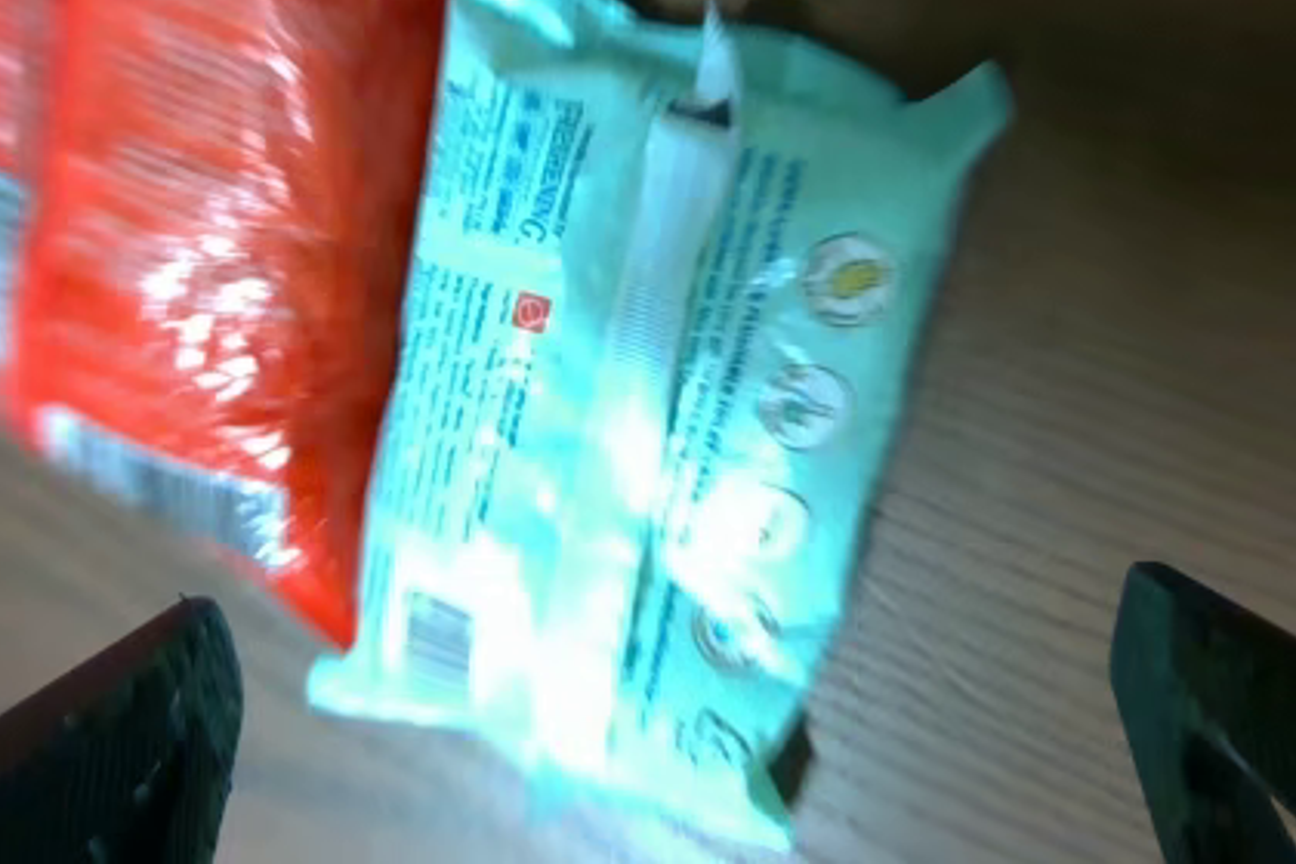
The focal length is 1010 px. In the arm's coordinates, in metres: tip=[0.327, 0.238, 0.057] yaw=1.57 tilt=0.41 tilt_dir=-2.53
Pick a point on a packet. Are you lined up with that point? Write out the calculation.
Packet: pixel (615, 523)
Going straight down, the gripper lands at: (733, 523)
Error right in the picture: about -0.017 m
Error up in the picture: about -0.002 m
Picture right, in the arm's axes = (cos(yaw), sin(yaw)) = (cos(1.57), sin(1.57)) = (0.001, 1.000)
Picture up, in the arm's axes = (-sin(yaw), cos(yaw)) = (-1.000, 0.001)
Move = error right * picture right + error up * picture up = -0.017 * (0.001, 1.000) + (-0.002) * (-1.000, 0.001) = (0.002, -0.017) m
New position = tip + move = (0.327, 0.238) + (0.002, -0.017) = (0.329, 0.221) m
Distance to move = sqrt(0.002^2 + (-0.017)^2) = 0.017 m
Lined up (within 0.02 m)? 0.017 < 0.02, so yes
